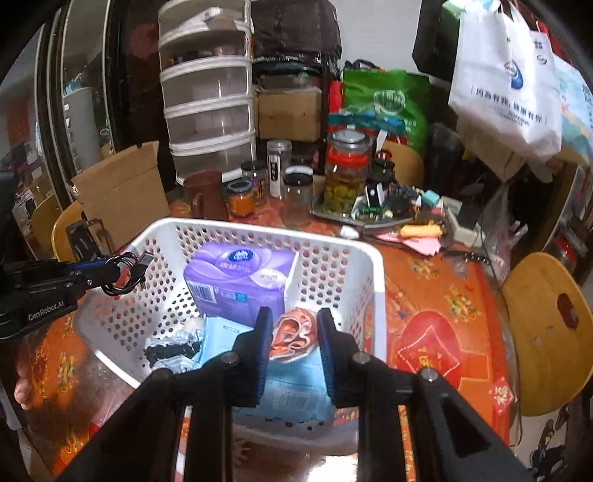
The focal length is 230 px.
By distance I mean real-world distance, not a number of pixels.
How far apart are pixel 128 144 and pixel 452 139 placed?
4.525 feet

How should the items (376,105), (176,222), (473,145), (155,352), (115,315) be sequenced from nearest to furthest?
(155,352)
(115,315)
(176,222)
(473,145)
(376,105)

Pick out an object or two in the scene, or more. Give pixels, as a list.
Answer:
- white bag [508,80]

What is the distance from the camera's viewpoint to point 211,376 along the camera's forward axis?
6.7 centimetres

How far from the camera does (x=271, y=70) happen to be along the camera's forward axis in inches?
25.48

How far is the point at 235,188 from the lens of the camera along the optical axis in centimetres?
47.1

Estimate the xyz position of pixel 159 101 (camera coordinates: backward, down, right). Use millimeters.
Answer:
(-793, -762, -673)

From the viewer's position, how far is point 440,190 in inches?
31.76

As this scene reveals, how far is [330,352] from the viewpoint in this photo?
8.7cm

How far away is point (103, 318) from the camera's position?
0.19 m

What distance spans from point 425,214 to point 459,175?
0.51 m

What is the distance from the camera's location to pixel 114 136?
24.14 inches

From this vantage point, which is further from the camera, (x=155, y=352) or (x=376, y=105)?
(x=376, y=105)

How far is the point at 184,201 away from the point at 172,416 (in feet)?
2.07

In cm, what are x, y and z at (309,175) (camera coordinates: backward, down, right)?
(-44.8, -16.2, 3.1)

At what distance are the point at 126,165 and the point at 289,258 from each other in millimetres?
431

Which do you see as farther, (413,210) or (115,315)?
(413,210)

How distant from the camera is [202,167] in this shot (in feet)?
1.67
